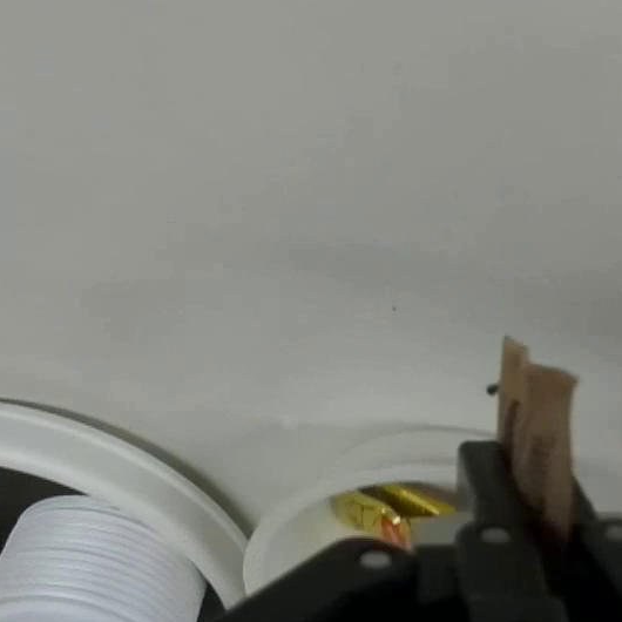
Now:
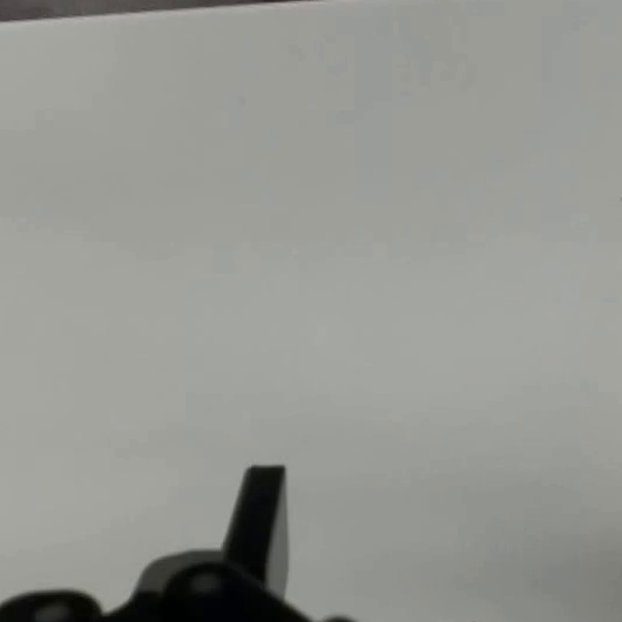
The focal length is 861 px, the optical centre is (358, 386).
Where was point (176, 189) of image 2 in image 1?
out of view
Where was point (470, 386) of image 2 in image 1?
out of view
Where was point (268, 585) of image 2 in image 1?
on the gripper
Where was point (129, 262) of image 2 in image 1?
out of view
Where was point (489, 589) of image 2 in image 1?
[402, 267]
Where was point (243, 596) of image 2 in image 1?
on the gripper
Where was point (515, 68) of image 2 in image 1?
out of view
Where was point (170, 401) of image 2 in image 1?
out of view
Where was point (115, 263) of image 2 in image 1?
out of view
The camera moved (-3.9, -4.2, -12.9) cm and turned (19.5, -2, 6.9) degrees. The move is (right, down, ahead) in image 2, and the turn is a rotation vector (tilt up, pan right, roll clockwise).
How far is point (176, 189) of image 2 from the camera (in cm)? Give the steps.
Match in image 1: out of view, so can't triangulate
Estimated depth ≈ 36.6 cm
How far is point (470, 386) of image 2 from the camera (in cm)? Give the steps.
Match in image 1: out of view, so can't triangulate
Estimated depth ≈ 39.2 cm
